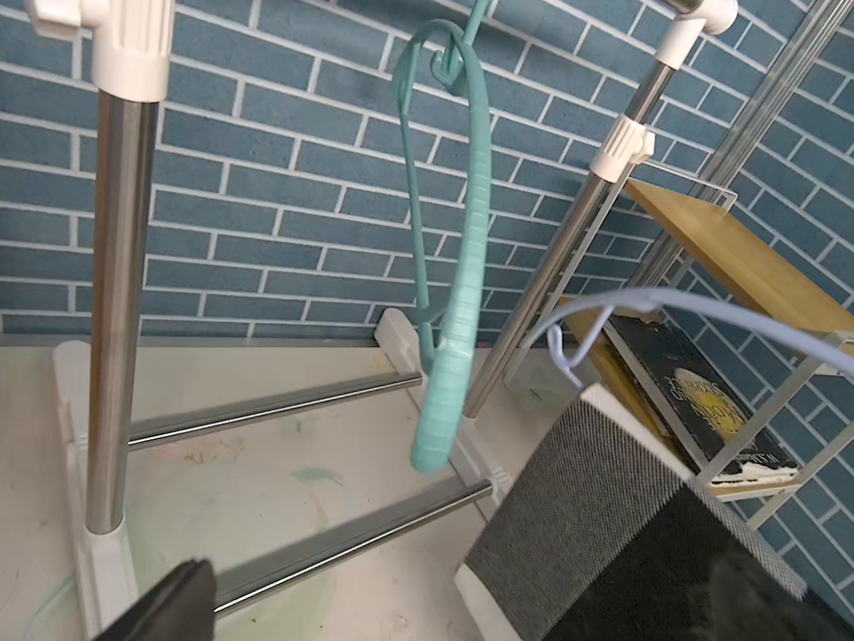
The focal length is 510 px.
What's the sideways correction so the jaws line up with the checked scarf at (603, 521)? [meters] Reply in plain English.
Compared with the fingertips, the checked scarf at (603, 521) sits off to the side by 0.087 meters to the right.
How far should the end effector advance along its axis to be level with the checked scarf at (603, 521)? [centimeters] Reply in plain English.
The gripper's remaining advance to be level with the checked scarf at (603, 521) is 15.7 centimeters.
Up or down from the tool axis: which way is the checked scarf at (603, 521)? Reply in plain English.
In the tool frame, pointing straight at the checked scarf at (603, 521) requires the gripper to move down.
